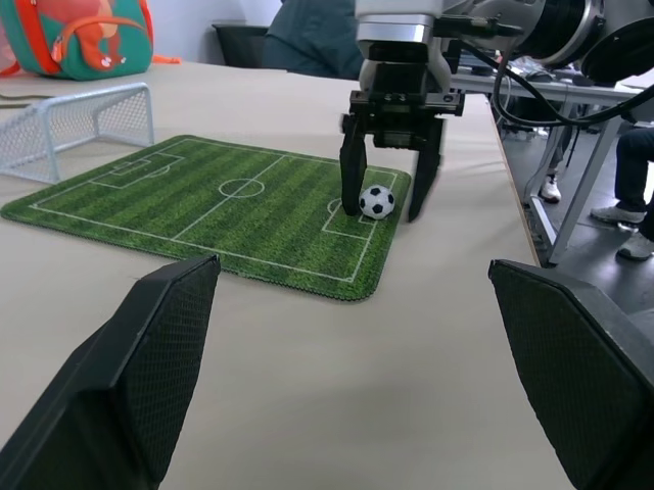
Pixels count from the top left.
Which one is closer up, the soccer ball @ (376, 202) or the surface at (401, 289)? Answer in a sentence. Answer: Of the soccer ball @ (376, 202) and the surface at (401, 289), nearest the camera position is the surface at (401, 289).
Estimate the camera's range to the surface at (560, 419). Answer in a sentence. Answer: The surface at (560, 419) appears at a camera distance of 72 mm.
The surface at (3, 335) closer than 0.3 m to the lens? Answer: yes
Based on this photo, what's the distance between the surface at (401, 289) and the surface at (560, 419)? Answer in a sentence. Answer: Going straight from the surface at (401, 289) to the surface at (560, 419) covers 137 mm.
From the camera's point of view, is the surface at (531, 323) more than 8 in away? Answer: no
